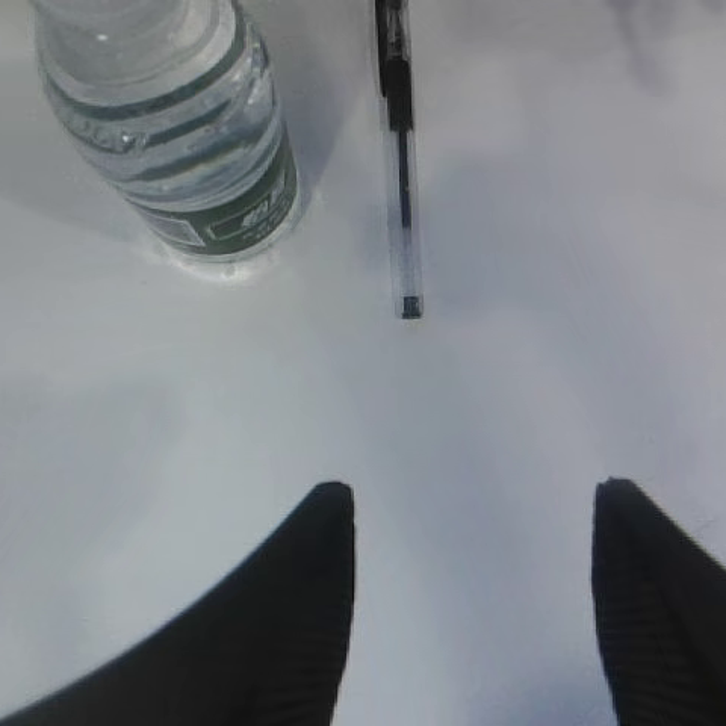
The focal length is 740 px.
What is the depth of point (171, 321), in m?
0.30
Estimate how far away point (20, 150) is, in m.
0.30
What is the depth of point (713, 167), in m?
0.35
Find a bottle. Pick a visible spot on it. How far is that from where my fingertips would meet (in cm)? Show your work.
Where the fingertips would meet: at (475, 534), depth ≈ 12.0 cm
Bottle: at (183, 130), depth ≈ 19.2 cm
Forward = object depth − fingertip depth = 19.2 − 12.0 = 7.2 cm
Right of the fingertips ≈ -7.3 cm
Down from the fingertips ≈ -8.5 cm
Total distance = √(forward² + right² + down²) = √(7.2² + (-7.3)² + (-8.5)²) = 13.3 cm
